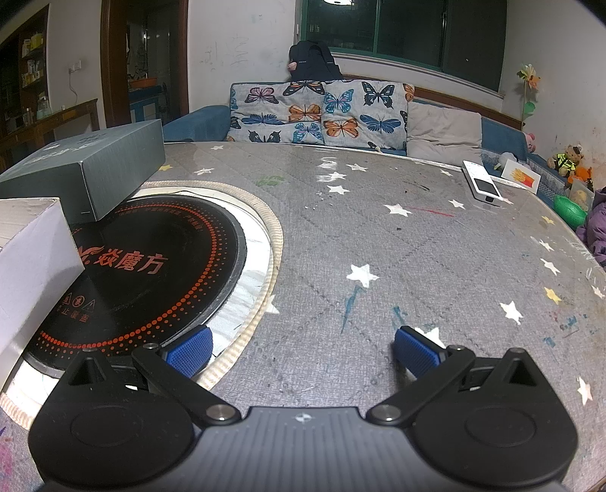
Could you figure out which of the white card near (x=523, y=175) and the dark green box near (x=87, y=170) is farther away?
white card

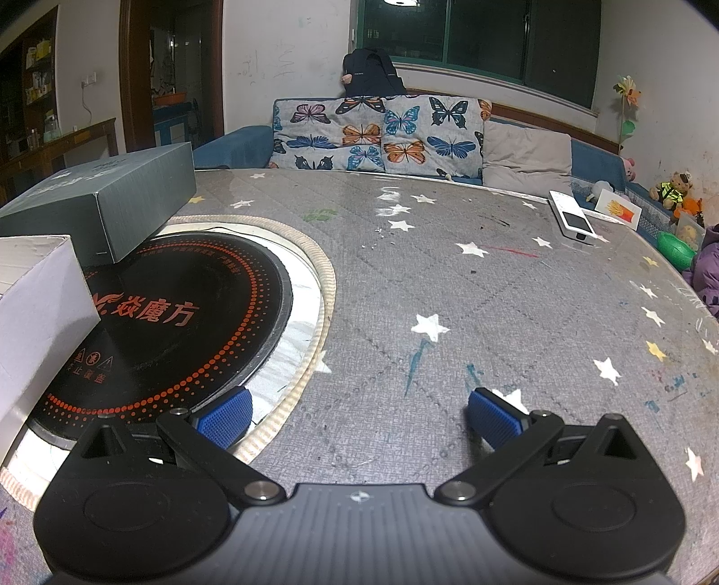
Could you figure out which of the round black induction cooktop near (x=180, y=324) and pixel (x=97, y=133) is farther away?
pixel (x=97, y=133)

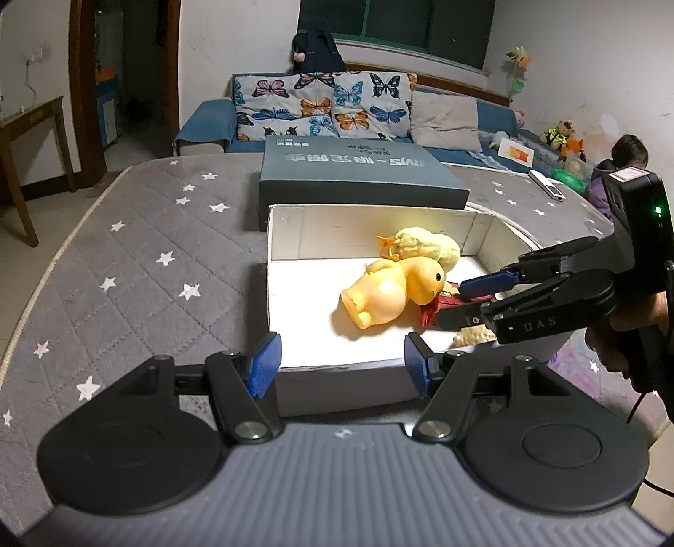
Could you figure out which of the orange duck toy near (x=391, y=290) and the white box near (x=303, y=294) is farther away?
white box

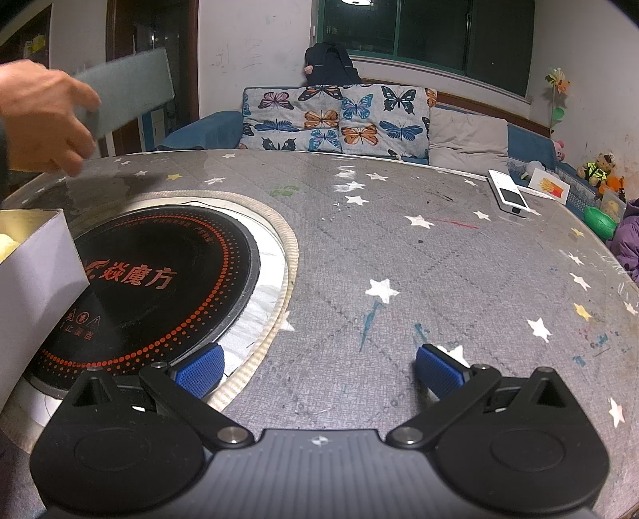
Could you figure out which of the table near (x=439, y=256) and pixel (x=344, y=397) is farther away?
table near (x=439, y=256)

